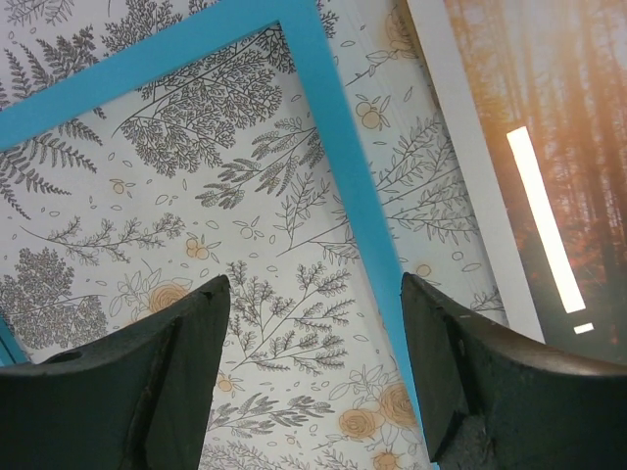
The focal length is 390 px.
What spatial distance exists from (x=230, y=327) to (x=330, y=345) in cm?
7.3

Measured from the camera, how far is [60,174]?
0.27 metres

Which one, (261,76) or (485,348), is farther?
(261,76)

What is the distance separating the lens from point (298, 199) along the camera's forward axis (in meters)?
0.24

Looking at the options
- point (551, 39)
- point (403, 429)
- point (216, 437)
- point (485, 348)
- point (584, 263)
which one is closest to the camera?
point (485, 348)

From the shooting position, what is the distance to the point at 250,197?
0.25 meters

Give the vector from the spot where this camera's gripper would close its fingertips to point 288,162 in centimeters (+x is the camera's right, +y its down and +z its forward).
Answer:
(-1.7, -6.5, 8.6)

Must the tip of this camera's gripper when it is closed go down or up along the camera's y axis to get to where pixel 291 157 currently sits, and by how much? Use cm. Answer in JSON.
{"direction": "up", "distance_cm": 6.8}

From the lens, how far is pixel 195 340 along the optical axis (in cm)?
10.8

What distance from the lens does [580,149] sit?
202 millimetres

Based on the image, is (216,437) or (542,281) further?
(216,437)

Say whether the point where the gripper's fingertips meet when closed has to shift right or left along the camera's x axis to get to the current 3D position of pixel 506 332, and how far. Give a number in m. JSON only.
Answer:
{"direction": "right", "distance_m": 0.046}

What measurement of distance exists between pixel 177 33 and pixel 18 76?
4.77 inches

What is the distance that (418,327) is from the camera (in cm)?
12.3

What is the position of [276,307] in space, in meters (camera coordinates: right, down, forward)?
(-0.030, 0.050, 0.266)

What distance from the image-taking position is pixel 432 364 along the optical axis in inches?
4.30

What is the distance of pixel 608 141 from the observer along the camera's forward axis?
19.8 centimetres

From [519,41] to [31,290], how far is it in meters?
0.37

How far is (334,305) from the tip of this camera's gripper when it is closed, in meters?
0.11

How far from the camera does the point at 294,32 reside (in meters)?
0.21

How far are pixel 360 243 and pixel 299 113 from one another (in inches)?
3.37

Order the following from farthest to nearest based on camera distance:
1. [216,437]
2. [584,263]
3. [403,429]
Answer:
1. [216,437]
2. [403,429]
3. [584,263]

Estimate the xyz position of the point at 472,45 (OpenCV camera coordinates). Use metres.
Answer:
(0.079, -0.098, 0.196)

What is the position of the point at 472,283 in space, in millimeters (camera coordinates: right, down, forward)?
(95, 29, 238)

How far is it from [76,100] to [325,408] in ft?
0.89

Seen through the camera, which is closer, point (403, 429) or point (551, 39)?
point (551, 39)

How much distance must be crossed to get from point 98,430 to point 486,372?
7.0 cm
